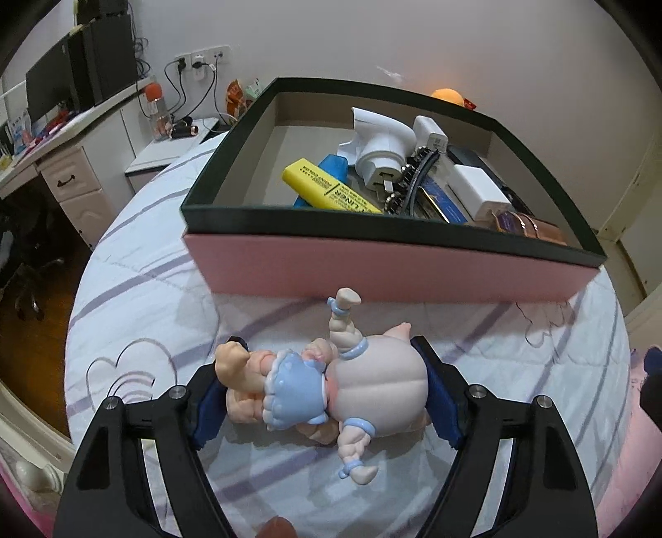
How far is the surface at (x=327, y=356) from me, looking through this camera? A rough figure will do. Its depth is about 9 cm.
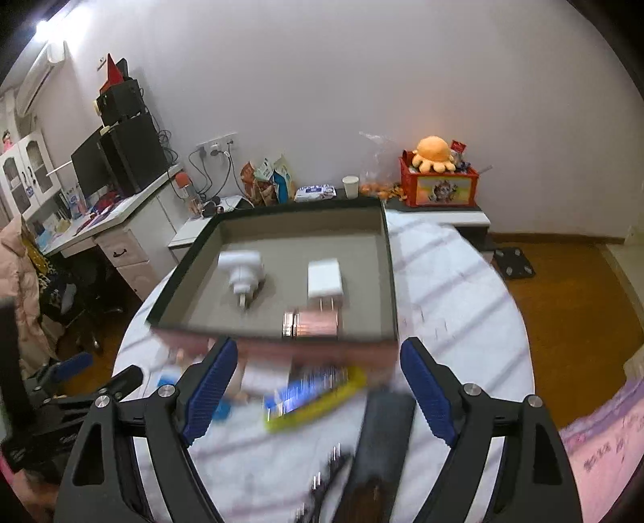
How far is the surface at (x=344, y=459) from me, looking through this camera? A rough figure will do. Its depth is about 16 cm.
